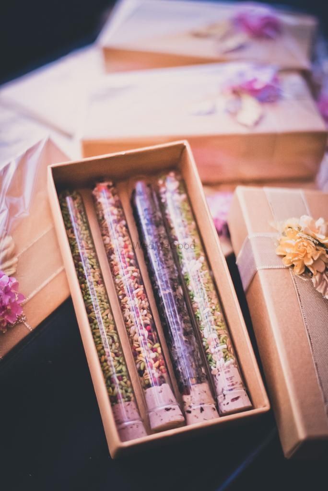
To fit around the cork stopper located at (163, 408), the fingers should spread 0.016 meters.
To fit around the open kraft paper box located at (215, 257), the fingers should spread 0.090 meters.
The vector from the cork stopper located at (163, 408) to the open kraft paper box located at (215, 257) has a length of 0.088 meters.
The distance between the lens and the pink flower located at (258, 84) is 0.405 meters.
Judging from the image, the open kraft paper box located at (215, 257) is about 0.166 meters long.
